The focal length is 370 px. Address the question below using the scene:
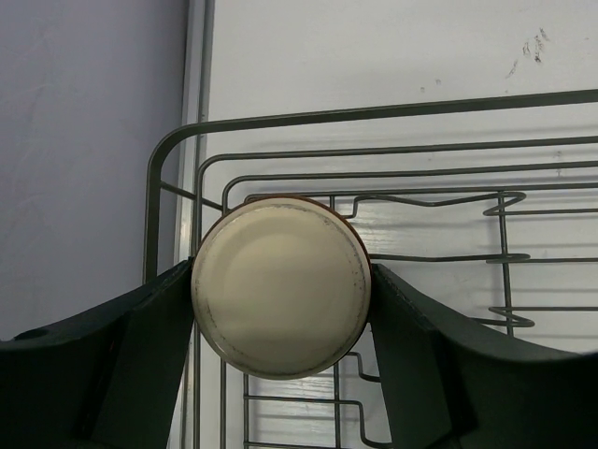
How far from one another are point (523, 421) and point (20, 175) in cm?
21.9

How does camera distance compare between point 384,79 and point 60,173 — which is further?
point 384,79

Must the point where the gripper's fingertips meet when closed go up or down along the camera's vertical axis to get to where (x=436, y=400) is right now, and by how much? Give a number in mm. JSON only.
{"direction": "down", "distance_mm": 20}

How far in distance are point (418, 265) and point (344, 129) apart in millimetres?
113

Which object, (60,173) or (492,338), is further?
(60,173)

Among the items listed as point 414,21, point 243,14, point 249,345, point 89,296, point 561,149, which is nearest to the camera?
point 249,345

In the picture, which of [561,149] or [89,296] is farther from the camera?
[561,149]

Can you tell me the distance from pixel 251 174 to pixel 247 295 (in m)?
0.171

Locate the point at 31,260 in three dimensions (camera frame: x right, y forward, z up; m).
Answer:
(-0.137, 0.186, -0.017)

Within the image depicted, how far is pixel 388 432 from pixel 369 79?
254mm

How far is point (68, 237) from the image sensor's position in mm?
210

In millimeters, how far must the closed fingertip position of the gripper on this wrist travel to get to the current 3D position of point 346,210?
130

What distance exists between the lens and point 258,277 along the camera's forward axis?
0.411 ft

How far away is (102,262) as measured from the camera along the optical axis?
238mm

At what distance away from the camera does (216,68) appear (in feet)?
0.967

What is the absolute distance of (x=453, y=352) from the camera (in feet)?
0.232

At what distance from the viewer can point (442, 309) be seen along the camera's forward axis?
0.097 m

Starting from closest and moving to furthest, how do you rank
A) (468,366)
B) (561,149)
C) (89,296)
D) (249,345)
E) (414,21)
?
(468,366) → (249,345) → (89,296) → (561,149) → (414,21)

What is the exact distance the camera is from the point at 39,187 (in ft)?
0.626

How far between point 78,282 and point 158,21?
0.220 m

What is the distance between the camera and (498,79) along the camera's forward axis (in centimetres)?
26.2

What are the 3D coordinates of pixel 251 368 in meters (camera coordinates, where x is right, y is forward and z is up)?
(-0.016, 0.126, -0.049)

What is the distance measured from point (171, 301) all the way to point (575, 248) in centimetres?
26.1

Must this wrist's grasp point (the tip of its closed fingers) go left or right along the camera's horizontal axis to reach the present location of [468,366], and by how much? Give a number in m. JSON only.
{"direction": "right", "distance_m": 0.036}

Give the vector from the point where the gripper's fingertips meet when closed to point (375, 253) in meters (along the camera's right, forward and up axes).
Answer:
(0.062, 0.114, -0.001)

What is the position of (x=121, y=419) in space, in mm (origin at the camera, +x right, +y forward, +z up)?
(-41, 85, -45)

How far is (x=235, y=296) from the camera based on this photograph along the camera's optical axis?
12.6 cm
